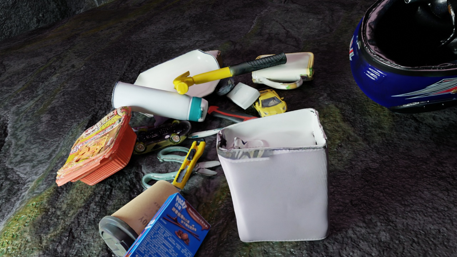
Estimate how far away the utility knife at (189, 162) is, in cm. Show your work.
Opposite edges: (202, 139), (177, 188)
Real size across the view: about 11.4 cm
Size in pixels = sqrt((202 - 177)^2 + (188 - 139)^2) = 55 px
Focal length: about 330 px
Distance from the camera = focal length * real size / size in pixels = 330 * 11.4 / 55 = 68.4 cm
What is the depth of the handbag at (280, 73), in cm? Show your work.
Opposite edges: (251, 74), (313, 69)
Real size across the view: about 16.7 cm
Size in pixels = sqrt((313 - 251)^2 + (74 - 69)^2) = 62 px
Distance from the camera = focal length * real size / size in pixels = 330 * 16.7 / 62 = 88.9 cm
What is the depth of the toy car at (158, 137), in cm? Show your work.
Opposite edges: (135, 142), (191, 129)
Real size across the view: about 13.7 cm
Size in pixels = sqrt((191 - 135)^2 + (142 - 129)^2) = 57 px
Distance from the camera = focal length * real size / size in pixels = 330 * 13.7 / 57 = 79.3 cm
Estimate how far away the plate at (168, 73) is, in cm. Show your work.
Opposite edges: (139, 74), (217, 84)
Real size across the view: about 22.3 cm
Size in pixels = sqrt((217 - 139)^2 + (84 - 74)^2) = 79 px
Distance from the camera = focal length * real size / size in pixels = 330 * 22.3 / 79 = 93.2 cm
